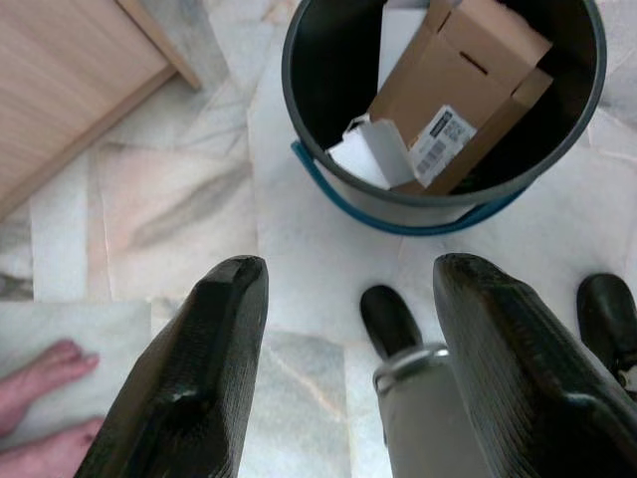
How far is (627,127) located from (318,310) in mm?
558

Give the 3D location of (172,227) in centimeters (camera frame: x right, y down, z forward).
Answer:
(-26.0, -2.0, 70.5)

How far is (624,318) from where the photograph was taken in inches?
20.86

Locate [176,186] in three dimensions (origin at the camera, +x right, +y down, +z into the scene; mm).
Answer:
(-258, -94, 718)

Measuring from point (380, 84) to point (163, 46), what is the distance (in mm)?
347

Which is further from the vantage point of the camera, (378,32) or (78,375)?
(78,375)

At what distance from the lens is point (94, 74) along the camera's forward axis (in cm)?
57.3

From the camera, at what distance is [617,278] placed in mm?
553

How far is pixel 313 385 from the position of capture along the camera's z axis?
60.9 cm

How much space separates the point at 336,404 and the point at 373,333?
0.124m

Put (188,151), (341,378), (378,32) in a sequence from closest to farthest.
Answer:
(378,32)
(341,378)
(188,151)

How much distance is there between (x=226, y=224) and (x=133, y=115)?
0.297 m

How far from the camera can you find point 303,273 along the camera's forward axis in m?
0.647

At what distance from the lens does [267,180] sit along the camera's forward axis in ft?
2.257

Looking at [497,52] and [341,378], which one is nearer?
[497,52]

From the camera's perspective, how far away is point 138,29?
1.829 feet

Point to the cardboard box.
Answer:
[461,91]

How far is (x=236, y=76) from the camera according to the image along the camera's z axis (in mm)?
732
